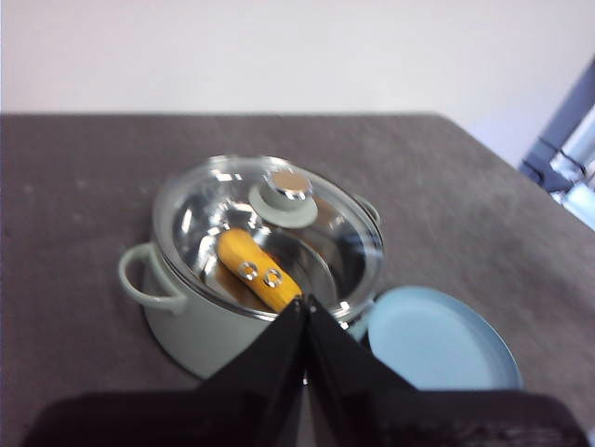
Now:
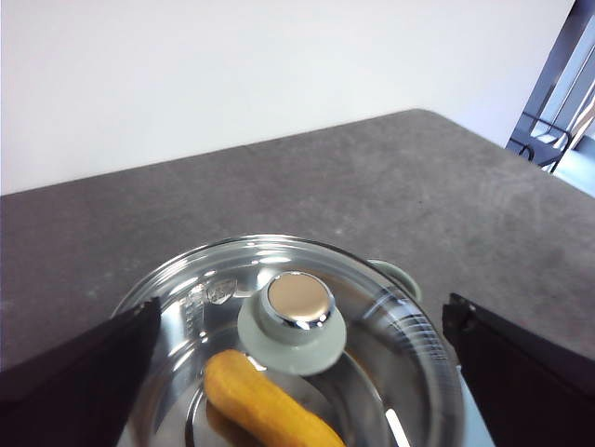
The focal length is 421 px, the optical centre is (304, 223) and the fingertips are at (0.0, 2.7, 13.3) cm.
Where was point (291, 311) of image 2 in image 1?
[284, 186]
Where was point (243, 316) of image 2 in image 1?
[253, 193]
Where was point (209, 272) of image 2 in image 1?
[236, 174]
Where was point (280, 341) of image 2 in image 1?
[273, 206]
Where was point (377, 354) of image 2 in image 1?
[335, 254]
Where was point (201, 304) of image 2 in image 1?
[227, 201]
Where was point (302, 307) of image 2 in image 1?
[291, 186]
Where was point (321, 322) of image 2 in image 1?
[300, 198]
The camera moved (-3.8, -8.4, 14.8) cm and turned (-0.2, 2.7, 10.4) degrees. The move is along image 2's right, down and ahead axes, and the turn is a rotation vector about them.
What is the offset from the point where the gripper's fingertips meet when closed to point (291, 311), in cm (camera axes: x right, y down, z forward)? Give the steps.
Match in image 1: (284, 186)
Lens distortion: small
Without the rotation = (284, 186) rotated by (0.2, -2.7, -10.4) degrees = (258, 190)
Parallax in y = 190 - 311 = -121 px
Pixels from centre = 190 - 223 = -33 px
Depth = (focal length * move down - pixels from centre * move ahead) / parallax = (421 * (-8.4) - (-33) * 14.8) / (-121) = (-3536.4 - (-488.4)) / (-121) = -3048 / (-121) = 25.2 cm
Right of the camera = (x - centre x) * depth / focal length = (291 - 304) * 25.2 / 421 = -0.8 cm
Down from the camera = (y - centre y) * depth / focal length = (311 - 223) * 25.2 / 421 = 5.3 cm
From the fingertips = (right, down, depth) - fingertips = (-0.8, 5.3, 25.2) - (0.0, 2.7, 13.3) = (-0.8, 2.6, 11.9) cm
Between the fingers? no
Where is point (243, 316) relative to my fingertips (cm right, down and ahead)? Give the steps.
Match in image 1: (253, 193)
Lens distortion: small
Without the rotation = (253, 193) rotated by (0.2, -2.7, -10.4) degrees = (228, 203)
Parallax in y = 203 - 316 = -113 px
Pixels from centre = 203 - 223 = -20 px
Depth = (focal length * move down - pixels from centre * move ahead) / parallax = (421 * (-8.4) - (-20) * 14.8) / (-113) = (-3536.4 - (-296)) / (-113) = -3240.4 / (-113) = 28.7 cm
Right of the camera = (x - centre x) * depth / focal length = (243 - 304) * 28.7 / 421 = -4.2 cm
Down from the camera = (y - centre y) * depth / focal length = (316 - 223) * 28.7 / 421 = 6.3 cm
From the fingertips = (right, down, depth) - fingertips = (-4.2, 6.3, 28.7) - (0.0, 2.7, 13.3) = (-4.2, 3.6, 15.4) cm
Between the fingers? no
